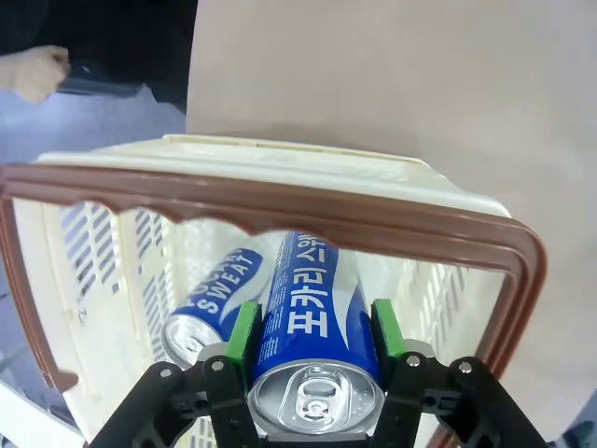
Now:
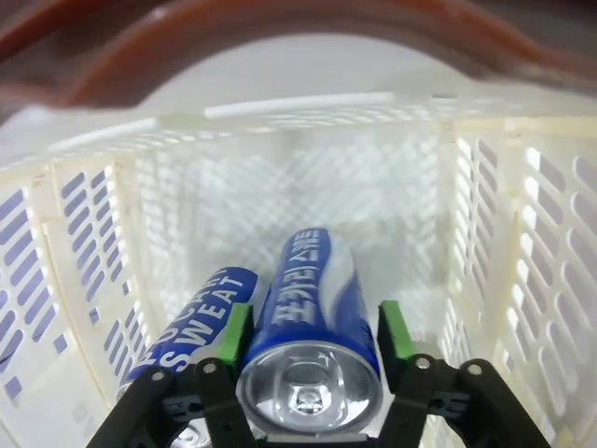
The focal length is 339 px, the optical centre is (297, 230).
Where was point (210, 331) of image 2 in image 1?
[229, 291]
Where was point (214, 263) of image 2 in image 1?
[232, 243]
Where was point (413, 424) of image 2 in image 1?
on the gripper
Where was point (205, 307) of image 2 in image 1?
[226, 275]
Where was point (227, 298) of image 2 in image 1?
[241, 271]
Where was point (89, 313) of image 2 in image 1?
[138, 267]
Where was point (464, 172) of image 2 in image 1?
hidden
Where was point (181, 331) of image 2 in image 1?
[210, 288]
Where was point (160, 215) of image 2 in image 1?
hidden
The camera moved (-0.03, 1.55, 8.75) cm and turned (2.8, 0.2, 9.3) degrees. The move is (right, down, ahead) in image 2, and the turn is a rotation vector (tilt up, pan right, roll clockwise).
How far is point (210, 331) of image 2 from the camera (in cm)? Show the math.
Same point in image 1: (229, 291)
Lens distortion: too large to triangulate
Depth ≈ 15.9 cm
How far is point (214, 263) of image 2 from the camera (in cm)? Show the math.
Same point in image 1: (232, 243)
Lens distortion: small
With the camera's turn undone = (232, 243) rotated by (-2.8, -0.2, -9.3) degrees = (235, 270)
Disparity in x = 235 − 214 = 21 px
Pixels from centre = 235 − 297 = -62 px
Depth = (focal length × move right − pixels from centre × move ahead) ÷ disparity = (339 × (-0.03) − (-62) × 8.75) ÷ 21 = (-10.17 − (-542.5)) ÷ 21 = 532.33 ÷ 21 = 25.3 cm
